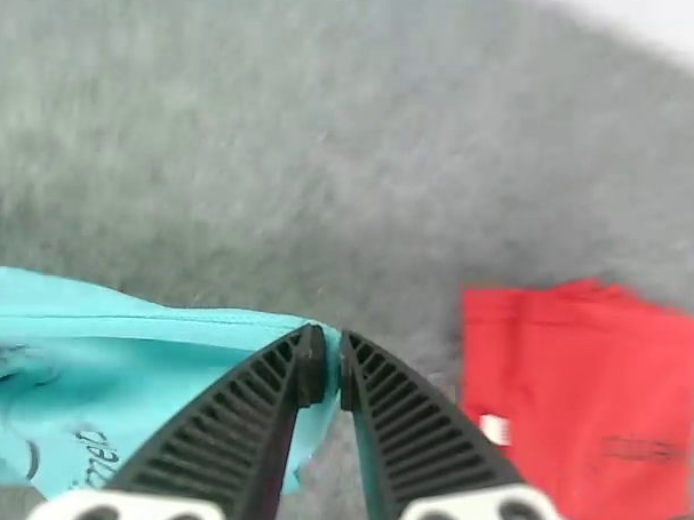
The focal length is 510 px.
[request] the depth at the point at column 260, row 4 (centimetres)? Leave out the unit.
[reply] 34.8
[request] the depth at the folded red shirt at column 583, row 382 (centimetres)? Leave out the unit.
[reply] 31.1
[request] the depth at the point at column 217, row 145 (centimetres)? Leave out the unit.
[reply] 32.8
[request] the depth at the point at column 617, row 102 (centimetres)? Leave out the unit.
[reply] 38.2
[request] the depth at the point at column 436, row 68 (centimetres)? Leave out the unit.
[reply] 36.2
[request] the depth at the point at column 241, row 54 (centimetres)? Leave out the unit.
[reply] 34.0
